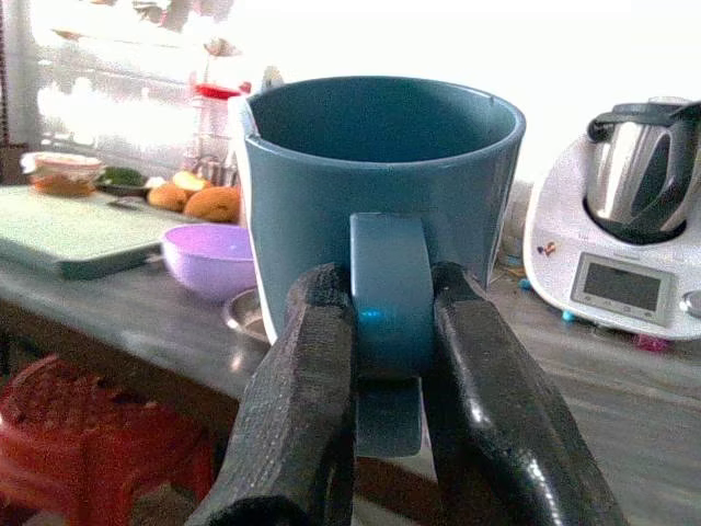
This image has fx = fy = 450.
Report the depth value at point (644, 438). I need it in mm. roughly 379 mm
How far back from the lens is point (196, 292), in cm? roughly 47.9 cm
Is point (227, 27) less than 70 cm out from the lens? no
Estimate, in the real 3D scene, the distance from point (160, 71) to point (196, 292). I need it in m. roughly 0.949 m
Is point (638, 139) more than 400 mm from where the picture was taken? yes
